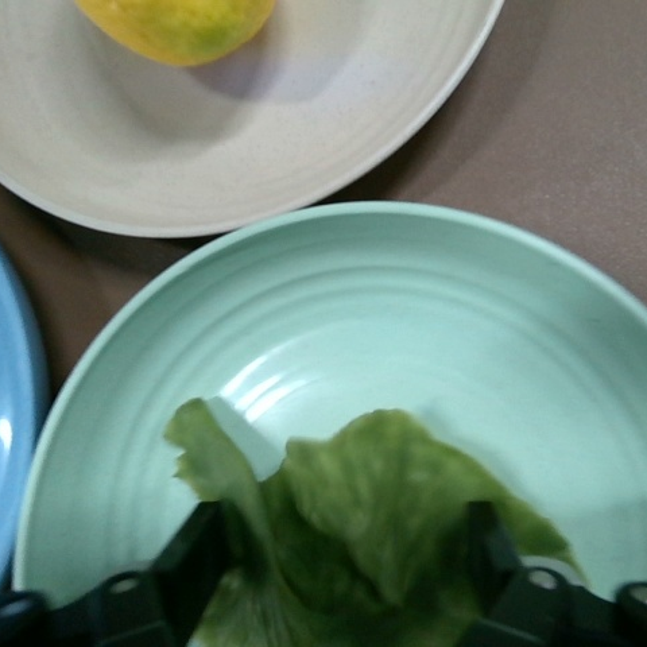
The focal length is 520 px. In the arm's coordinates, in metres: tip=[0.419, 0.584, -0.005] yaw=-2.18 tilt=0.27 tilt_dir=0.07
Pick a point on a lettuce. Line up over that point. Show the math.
Lettuce: pixel (378, 499)
Going straight down, the gripper lands at: (344, 515)
Offset right in the picture ~ 0.013 m
Offset up in the picture ~ 0.011 m
Picture right, in the arm's axes = (cos(yaw), sin(yaw)) = (cos(-2.18), sin(-2.18)) = (-0.572, -0.820)
Picture up, in the arm's axes = (-sin(yaw), cos(yaw)) = (0.820, -0.572)
Move = offset right * picture right + offset up * picture up = 0.013 * (-0.572, -0.820) + 0.011 * (0.820, -0.572) = (0.002, -0.017) m
Goal = tip + move = (0.419, 0.584) + (0.002, -0.017) = (0.421, 0.567) m
Distance to move = sqrt(0.002**2 + (-0.017)**2) = 0.017 m
Already lined up (within 0.02 m)? 0.017 < 0.02, so yes
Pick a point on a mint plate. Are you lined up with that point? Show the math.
Mint plate: pixel (484, 309)
Going straight down, the gripper lands at: (344, 515)
Offset right in the picture ~ 0.044 m
Offset up in the picture ~ 0.063 m
Picture right, in the arm's axes = (cos(yaw), sin(yaw)) = (cos(-2.18), sin(-2.18)) = (-0.572, -0.820)
Picture up, in the arm's axes = (-sin(yaw), cos(yaw)) = (0.820, -0.572)
Move = offset right * picture right + offset up * picture up = 0.044 * (-0.572, -0.820) + 0.063 * (0.820, -0.572) = (0.026, -0.072) m
Goal = tip + move = (0.419, 0.584) + (0.026, -0.072) = (0.445, 0.512) m
Distance to move = sqrt(0.026**2 + (-0.072)**2) = 0.077 m
Lined up (within 0.02 m)? 0.077 >= 0.02, so no
